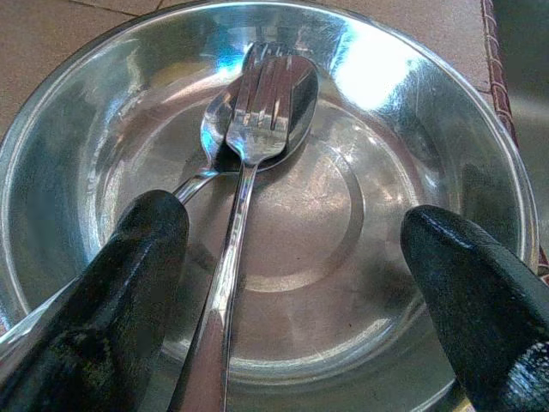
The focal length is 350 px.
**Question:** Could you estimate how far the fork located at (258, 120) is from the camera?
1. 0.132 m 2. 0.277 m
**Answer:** 1. 0.132 m

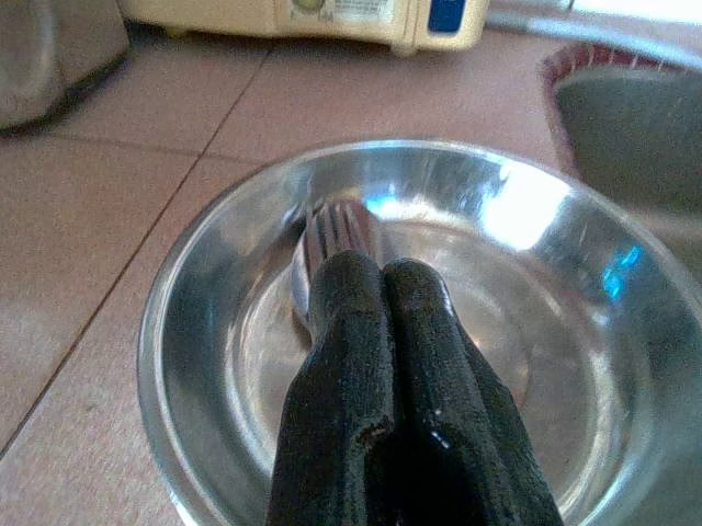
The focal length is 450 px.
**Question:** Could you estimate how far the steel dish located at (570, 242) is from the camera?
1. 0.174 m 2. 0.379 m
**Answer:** 1. 0.174 m

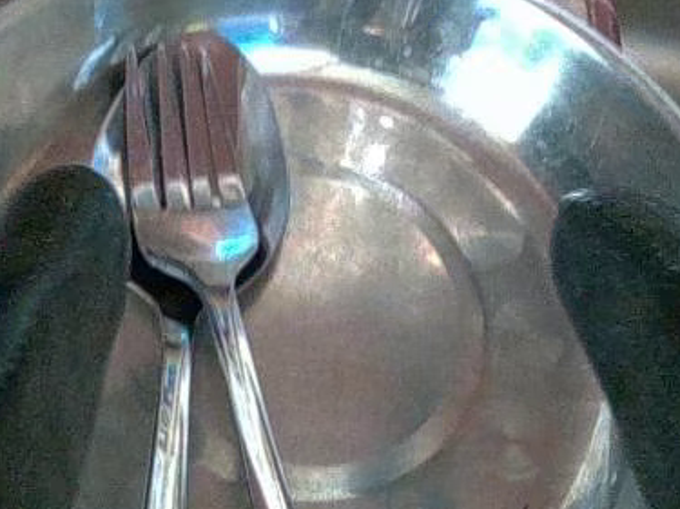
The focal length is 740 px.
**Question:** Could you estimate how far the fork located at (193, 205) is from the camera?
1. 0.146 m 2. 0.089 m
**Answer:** 1. 0.146 m

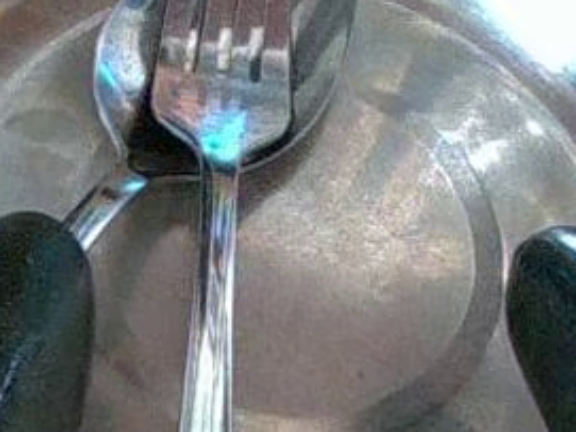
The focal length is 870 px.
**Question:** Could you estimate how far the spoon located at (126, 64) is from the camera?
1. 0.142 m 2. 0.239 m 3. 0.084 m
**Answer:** 1. 0.142 m

